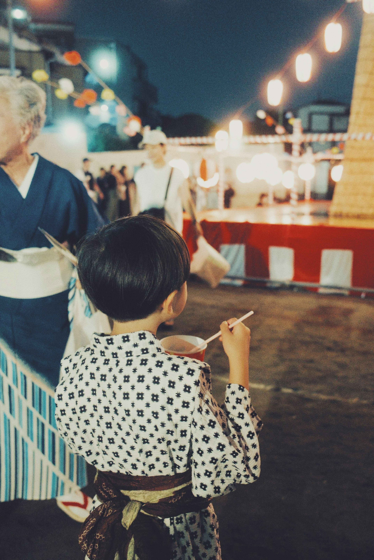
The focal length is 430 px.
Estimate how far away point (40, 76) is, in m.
8.789
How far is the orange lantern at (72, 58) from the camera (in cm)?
803.1
